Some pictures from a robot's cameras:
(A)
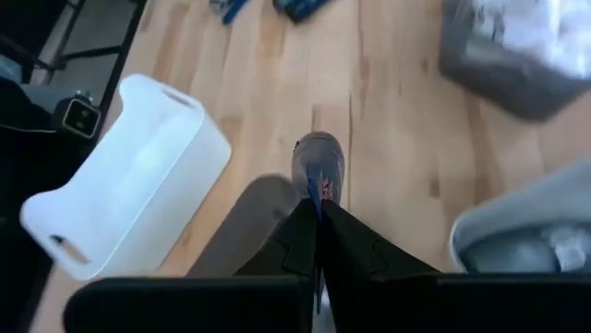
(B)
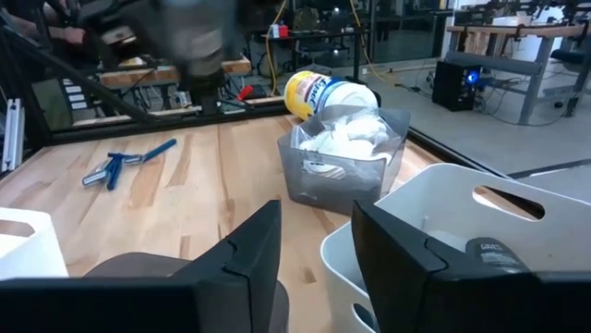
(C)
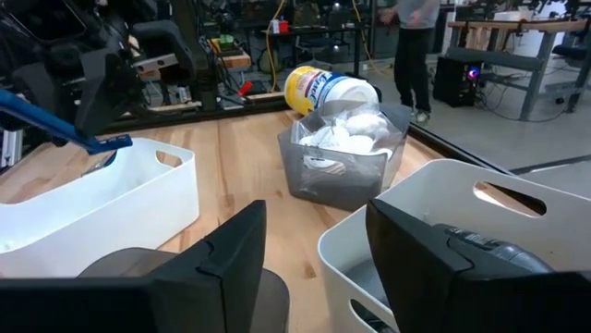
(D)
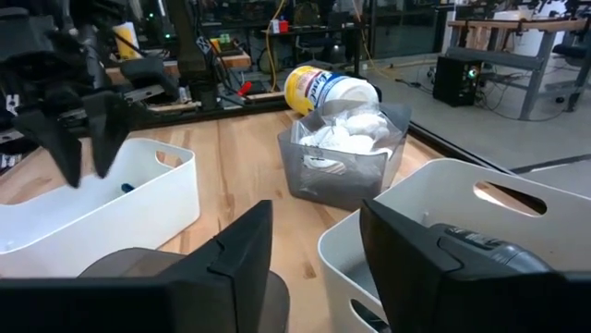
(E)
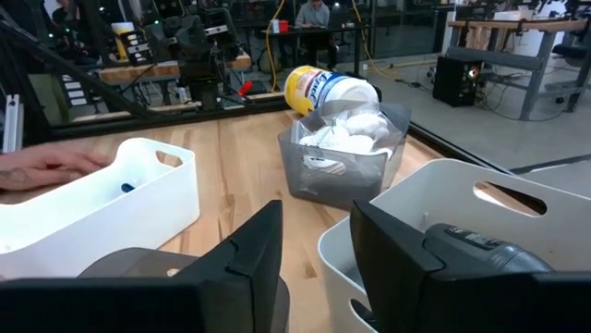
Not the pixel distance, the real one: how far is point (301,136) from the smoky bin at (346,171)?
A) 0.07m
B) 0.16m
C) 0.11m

C

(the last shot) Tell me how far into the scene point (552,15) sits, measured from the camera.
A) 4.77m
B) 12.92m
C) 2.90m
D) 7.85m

C

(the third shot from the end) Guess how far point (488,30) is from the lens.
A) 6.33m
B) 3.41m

B

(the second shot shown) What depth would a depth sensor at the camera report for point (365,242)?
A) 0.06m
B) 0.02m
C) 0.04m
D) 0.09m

D

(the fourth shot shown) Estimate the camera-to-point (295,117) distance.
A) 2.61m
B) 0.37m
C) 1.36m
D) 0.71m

D

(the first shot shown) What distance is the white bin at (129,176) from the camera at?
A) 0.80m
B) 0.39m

B

